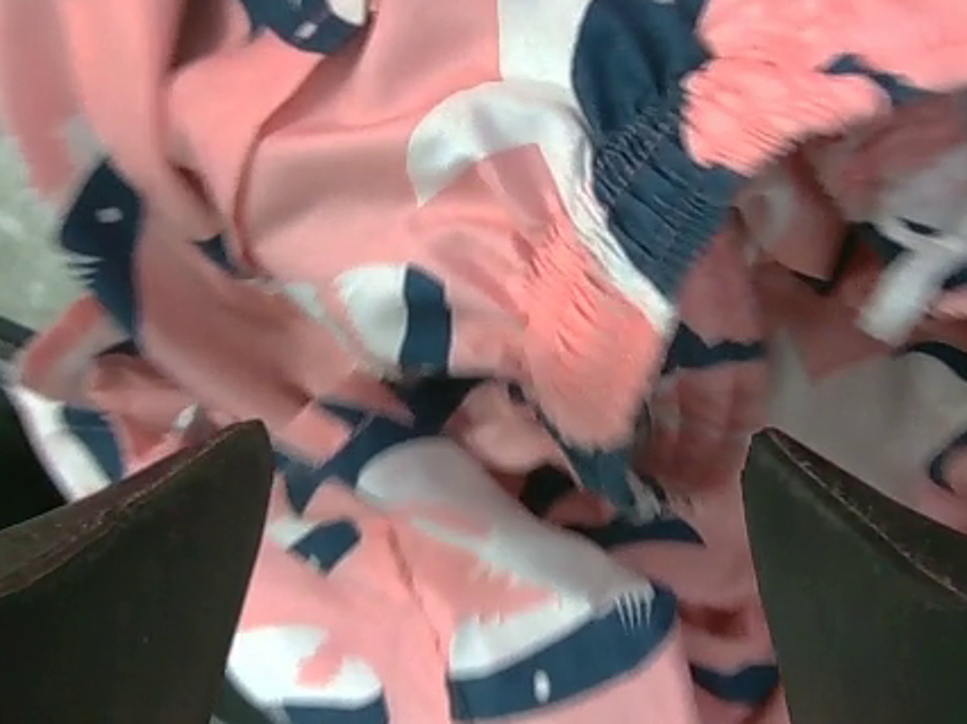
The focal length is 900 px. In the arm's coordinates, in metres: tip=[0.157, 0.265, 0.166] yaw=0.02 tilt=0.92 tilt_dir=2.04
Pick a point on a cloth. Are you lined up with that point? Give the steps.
Cloth: pixel (523, 150)
Going straight down, the gripper lands at: (541, 436)
Offset right in the picture ≈ 0.004 m
Offset up in the picture ≈ 0.049 m
Picture right, in the arm's axes = (cos(yaw), sin(yaw)) = (cos(0.02), sin(0.02)) = (1.000, 0.020)
Picture up, in the arm's axes = (-sin(yaw), cos(yaw)) = (-0.020, 1.000)
Move = offset right * picture right + offset up * picture up = 0.004 * (1.000, 0.020) + 0.049 * (-0.020, 1.000) = (0.003, 0.049) m
Goal = tip + move = (0.157, 0.265) + (0.003, 0.049) = (0.160, 0.314) m
Length of the move = sqrt(0.003^2 + 0.049^2) = 0.049 m
Lined up (within 0.02 m)? 0.049 >= 0.02, so no
